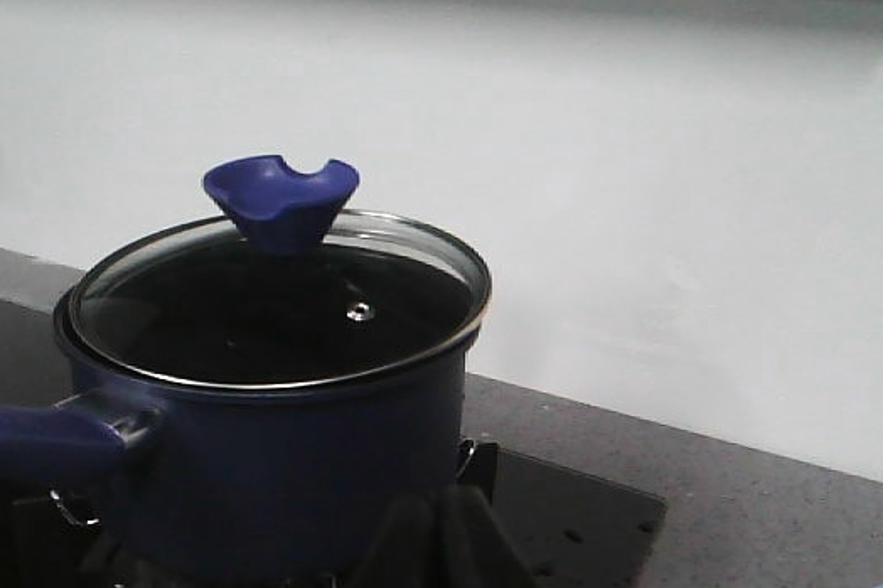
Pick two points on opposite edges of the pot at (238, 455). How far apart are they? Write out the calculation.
Physical size ≈ 15.8 cm
Edges: (104, 260), (341, 568)
Size in pixels = √((341 − 104)² + (568 − 260)²) = 389 px
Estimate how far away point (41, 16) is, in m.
0.702
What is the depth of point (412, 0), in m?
0.560
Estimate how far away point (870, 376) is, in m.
0.515
